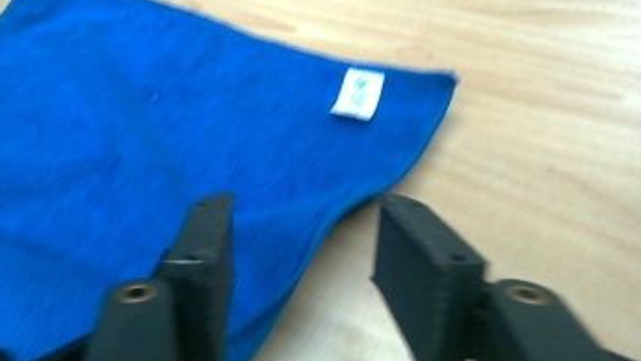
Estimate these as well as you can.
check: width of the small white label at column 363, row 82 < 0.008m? Nope.
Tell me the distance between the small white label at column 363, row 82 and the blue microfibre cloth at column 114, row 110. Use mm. ~137mm
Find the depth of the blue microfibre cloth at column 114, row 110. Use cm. Roughly 22.4cm from the viewpoint.
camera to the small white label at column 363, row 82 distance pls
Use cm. It's about 21.5cm away.
